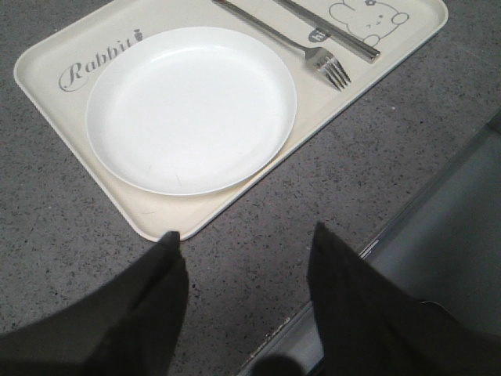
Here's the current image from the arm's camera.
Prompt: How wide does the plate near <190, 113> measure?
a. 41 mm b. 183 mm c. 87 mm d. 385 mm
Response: b.

